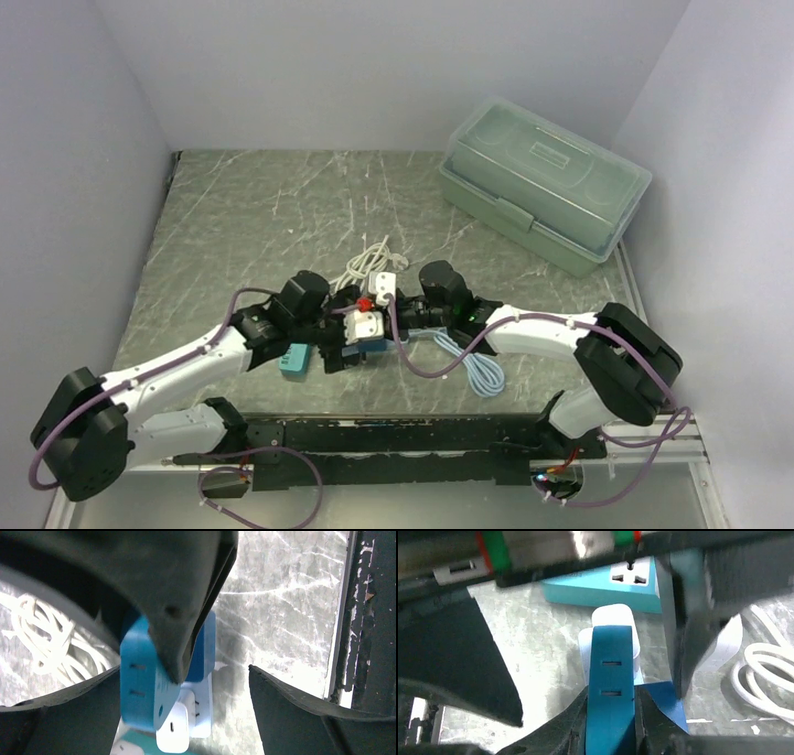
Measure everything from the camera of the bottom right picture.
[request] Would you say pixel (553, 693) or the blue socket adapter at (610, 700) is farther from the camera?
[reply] In terms of distance to the camera, between pixel (553, 693) and the blue socket adapter at (610, 700) the larger belongs to pixel (553, 693).
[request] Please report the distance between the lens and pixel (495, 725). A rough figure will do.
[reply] From where the picture was taken, pixel (495, 725) is about 25 centimetres away.
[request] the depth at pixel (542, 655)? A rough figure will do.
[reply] The z-distance from the camera to pixel (542, 655) is 28 centimetres.
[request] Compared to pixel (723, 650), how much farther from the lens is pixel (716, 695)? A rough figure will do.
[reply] The additional distance from the camera to pixel (716, 695), beyond pixel (723, 650), is 6 centimetres.
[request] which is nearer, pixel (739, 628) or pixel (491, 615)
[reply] Measured from the camera, the closer of pixel (739, 628) and pixel (491, 615) is pixel (739, 628).
